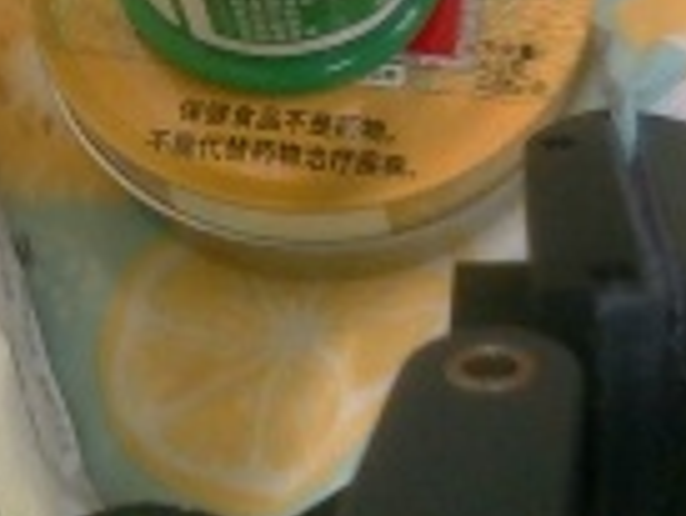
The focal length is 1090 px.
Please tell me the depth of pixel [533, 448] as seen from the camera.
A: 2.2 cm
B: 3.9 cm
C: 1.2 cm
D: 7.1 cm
D
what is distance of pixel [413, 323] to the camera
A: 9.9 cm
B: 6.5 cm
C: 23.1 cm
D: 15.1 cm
D
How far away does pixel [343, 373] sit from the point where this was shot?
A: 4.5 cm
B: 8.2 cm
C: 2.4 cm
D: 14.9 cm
D
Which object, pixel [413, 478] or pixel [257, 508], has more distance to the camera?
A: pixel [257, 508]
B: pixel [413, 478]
A
